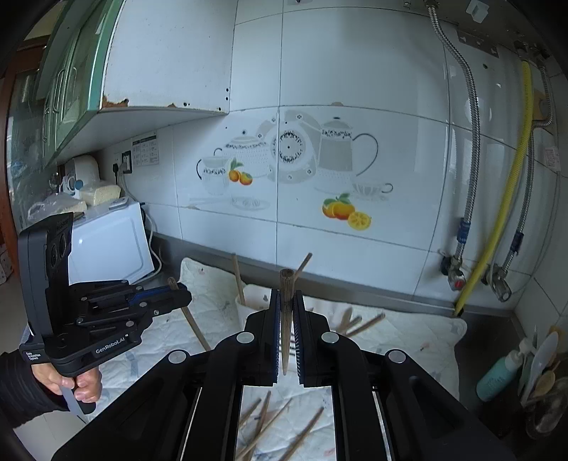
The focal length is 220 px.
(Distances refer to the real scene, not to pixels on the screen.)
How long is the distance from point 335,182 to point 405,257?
21.0cm

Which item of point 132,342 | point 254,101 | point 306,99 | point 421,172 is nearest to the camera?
point 132,342

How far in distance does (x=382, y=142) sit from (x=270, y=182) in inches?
9.55

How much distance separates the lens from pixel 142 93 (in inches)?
8.69

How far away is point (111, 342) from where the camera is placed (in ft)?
0.325

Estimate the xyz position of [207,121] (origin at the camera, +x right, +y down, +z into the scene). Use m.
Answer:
(-0.185, -0.293, 0.453)

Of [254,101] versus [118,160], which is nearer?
[254,101]

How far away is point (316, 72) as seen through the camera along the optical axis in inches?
12.68

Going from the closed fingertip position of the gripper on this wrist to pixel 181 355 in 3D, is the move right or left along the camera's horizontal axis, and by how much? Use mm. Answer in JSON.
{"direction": "left", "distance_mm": 38}

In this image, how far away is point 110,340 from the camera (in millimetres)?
99

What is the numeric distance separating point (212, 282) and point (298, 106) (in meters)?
0.493

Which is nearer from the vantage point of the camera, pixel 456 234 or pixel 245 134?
pixel 456 234

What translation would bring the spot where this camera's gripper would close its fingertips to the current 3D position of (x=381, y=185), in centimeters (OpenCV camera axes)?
(17.9, -13.9, 23.7)

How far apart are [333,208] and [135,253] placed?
0.593 meters

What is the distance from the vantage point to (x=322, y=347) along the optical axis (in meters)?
0.076

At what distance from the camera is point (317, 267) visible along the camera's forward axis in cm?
48.8

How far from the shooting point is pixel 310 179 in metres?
0.418

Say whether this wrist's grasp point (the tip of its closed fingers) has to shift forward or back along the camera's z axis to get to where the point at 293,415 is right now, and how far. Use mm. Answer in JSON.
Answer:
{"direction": "forward", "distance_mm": 155}

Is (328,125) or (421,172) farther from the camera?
(328,125)

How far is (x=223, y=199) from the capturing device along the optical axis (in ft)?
1.711

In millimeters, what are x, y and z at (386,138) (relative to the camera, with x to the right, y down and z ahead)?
(185, -184, 327)

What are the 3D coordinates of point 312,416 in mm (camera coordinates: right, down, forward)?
(49, 297, 280)

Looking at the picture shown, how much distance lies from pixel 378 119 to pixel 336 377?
39.9cm

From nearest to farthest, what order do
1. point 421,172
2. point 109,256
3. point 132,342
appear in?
point 132,342, point 421,172, point 109,256

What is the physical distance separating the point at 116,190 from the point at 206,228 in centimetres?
44.2

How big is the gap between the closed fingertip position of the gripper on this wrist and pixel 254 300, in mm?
285

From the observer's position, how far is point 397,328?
1.356 feet
